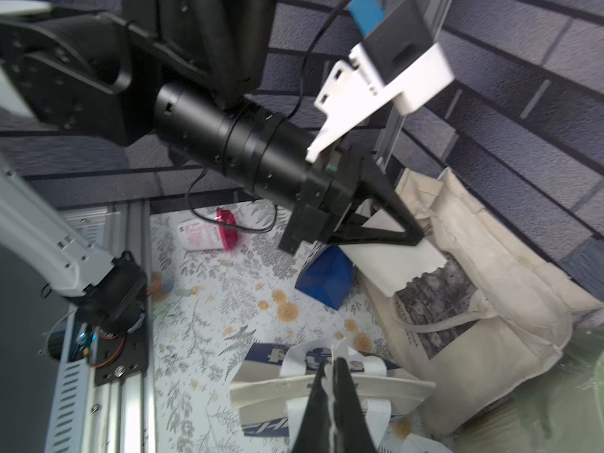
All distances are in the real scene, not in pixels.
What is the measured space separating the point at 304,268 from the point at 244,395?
1.065 ft

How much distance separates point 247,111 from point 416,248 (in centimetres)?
16.5

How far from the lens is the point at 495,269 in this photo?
43.5 centimetres

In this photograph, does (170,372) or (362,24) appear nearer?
(362,24)

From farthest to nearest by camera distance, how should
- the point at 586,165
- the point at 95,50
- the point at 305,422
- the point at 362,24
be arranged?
the point at 586,165 > the point at 95,50 > the point at 362,24 > the point at 305,422

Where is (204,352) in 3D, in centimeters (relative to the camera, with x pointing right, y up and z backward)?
(-17.8, -22.0, -49.3)

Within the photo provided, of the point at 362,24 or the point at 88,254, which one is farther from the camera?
the point at 88,254

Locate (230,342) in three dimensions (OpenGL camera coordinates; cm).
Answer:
(-13.5, -21.1, -50.7)

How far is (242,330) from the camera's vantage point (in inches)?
20.65

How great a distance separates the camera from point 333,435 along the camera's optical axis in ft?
0.205

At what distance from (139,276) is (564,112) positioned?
0.820 metres

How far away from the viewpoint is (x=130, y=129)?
0.583 feet

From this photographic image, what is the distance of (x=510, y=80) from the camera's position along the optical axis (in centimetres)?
50.0

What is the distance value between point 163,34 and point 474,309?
0.411 m

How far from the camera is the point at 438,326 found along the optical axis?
1.275ft

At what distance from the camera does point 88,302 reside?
40.6 cm

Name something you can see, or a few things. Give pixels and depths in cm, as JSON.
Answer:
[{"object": "cream tote bag", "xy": [512, 298], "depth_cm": 39.6}, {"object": "blue-and-white paper bag", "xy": [261, 389], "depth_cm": 23.1}]

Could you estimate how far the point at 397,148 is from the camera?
83.6 cm
